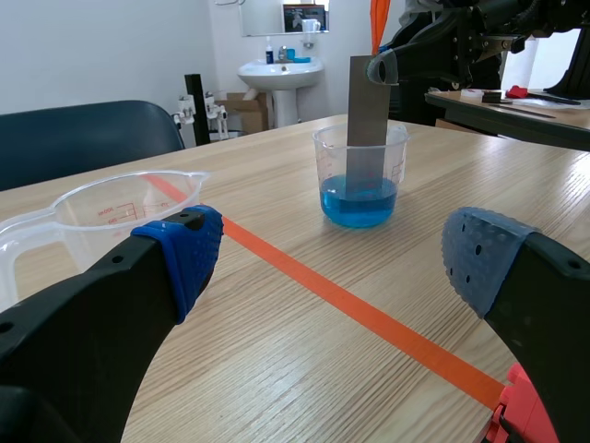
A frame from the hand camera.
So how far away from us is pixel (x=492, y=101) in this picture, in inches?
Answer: The camera is 37 inches from pixel (x=492, y=101).
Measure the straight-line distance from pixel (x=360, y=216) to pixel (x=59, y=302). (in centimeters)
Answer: Best guess: 31 centimeters.
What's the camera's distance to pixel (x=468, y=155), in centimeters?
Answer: Pixel (x=468, y=155) sits about 57 centimeters away.
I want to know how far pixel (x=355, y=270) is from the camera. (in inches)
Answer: Roughly 12 inches.
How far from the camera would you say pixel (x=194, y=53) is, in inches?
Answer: Estimated at 88 inches.
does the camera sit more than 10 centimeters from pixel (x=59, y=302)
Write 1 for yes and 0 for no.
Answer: 0
